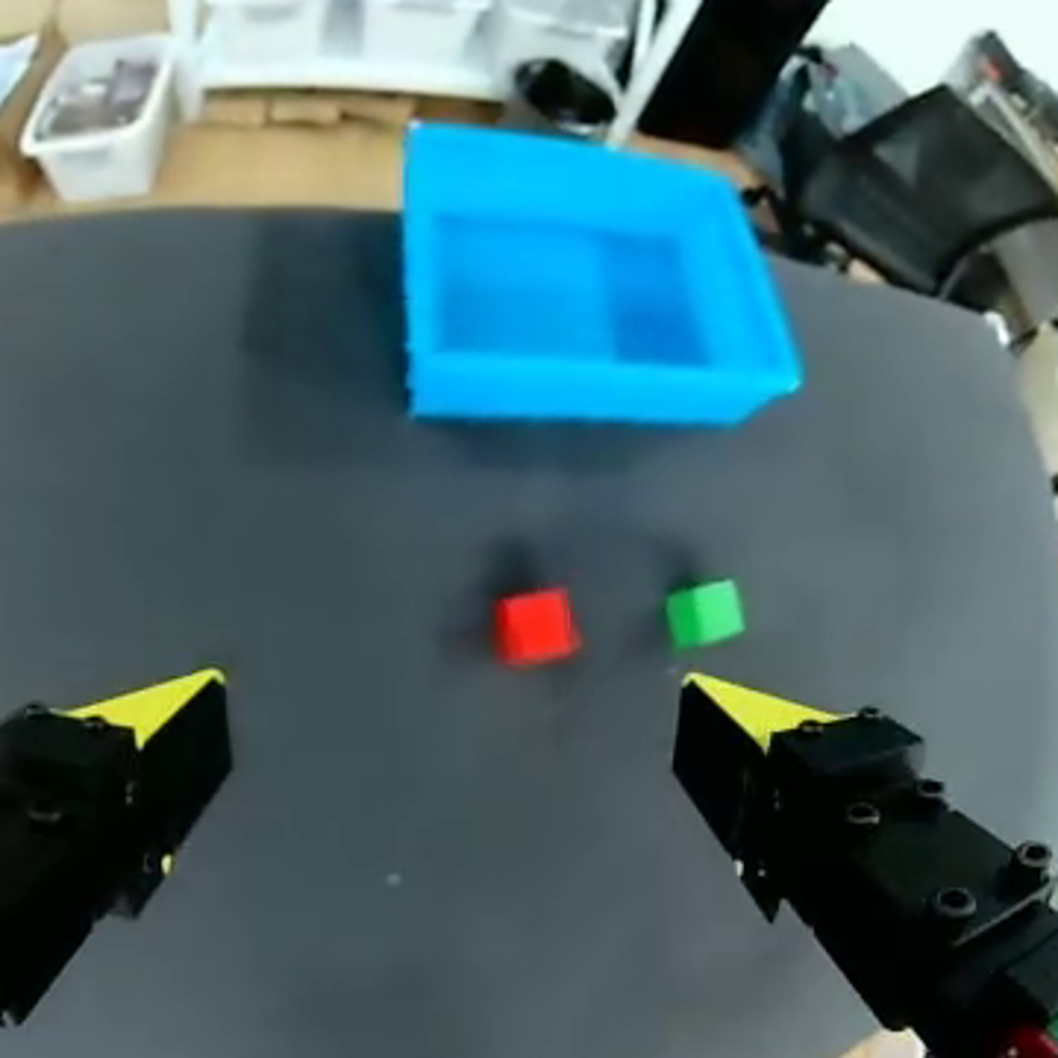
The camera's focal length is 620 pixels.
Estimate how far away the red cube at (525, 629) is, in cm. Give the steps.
Real size ≈ 3.6 cm
Opposite edges: (499, 635), (571, 620)
Size in the image = √((571 − 499)² + (635 − 620)²) = 74 px
Distance = focal length × real size / size in the image = 620 × 3.6 / 74 = 30.2 cm
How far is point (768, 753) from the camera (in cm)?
7.4
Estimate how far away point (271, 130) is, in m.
1.347
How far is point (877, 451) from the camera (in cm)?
41.7
